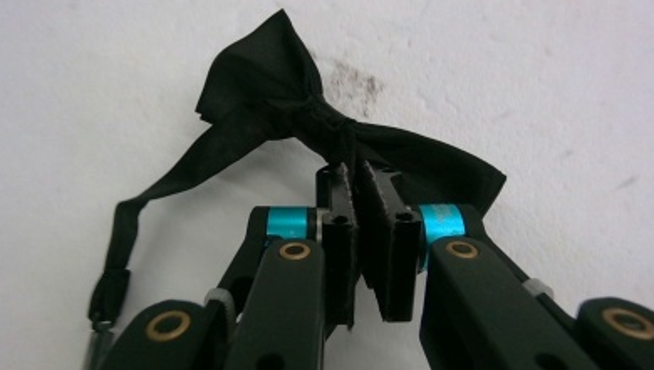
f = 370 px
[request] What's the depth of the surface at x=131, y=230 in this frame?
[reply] 12.6 centimetres
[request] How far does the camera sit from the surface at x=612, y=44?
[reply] 16.7 centimetres
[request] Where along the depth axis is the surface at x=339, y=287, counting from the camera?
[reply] 8.2 centimetres
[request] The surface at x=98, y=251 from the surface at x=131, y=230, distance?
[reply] 1.3 centimetres
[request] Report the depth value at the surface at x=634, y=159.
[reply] 14.3 centimetres
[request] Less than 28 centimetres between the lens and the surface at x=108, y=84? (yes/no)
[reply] yes
